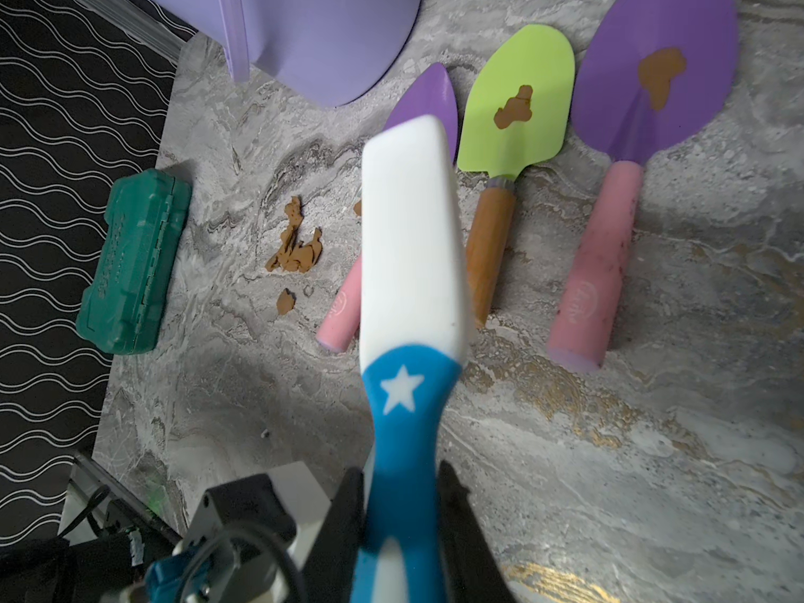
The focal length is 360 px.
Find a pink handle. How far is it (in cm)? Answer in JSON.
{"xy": [584, 322], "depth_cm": 16.4}
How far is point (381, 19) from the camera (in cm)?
28.8
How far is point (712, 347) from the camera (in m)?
0.164
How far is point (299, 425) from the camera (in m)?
0.309
